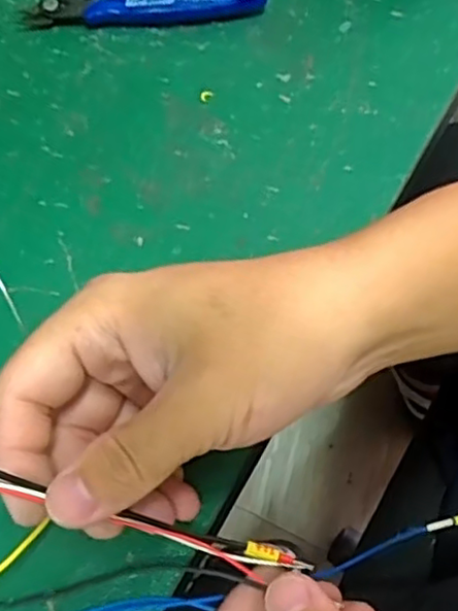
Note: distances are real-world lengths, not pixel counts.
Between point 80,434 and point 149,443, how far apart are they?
45mm

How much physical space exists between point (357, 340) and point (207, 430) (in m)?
0.055

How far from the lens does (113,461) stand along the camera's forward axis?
20.7cm

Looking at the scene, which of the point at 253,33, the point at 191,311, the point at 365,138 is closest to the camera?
the point at 191,311

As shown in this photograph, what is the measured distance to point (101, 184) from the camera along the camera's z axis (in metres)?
0.343

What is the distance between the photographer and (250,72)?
363 millimetres

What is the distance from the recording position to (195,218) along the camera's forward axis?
0.328 m

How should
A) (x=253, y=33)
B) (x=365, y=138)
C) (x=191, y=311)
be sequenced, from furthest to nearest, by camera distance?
(x=253, y=33) → (x=365, y=138) → (x=191, y=311)

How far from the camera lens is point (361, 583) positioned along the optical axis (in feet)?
1.624

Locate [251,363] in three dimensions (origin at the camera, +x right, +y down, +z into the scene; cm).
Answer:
(0.7, 1.8, 20.4)

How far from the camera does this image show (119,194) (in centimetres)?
33.9

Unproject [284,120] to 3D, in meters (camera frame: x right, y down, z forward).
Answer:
(0.029, -0.089, 0.346)

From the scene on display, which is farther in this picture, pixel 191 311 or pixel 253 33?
pixel 253 33

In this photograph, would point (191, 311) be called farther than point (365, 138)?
No

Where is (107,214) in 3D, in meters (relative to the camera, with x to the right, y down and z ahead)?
(-0.055, -0.040, 0.334)

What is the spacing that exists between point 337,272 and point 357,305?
1.2 centimetres

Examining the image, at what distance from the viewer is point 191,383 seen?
0.205 metres

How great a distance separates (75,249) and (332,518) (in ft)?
2.559

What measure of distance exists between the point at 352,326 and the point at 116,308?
0.074m

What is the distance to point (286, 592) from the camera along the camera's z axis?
216mm

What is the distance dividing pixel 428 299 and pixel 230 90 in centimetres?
18.1

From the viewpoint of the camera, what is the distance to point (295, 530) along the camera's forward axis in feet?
3.214
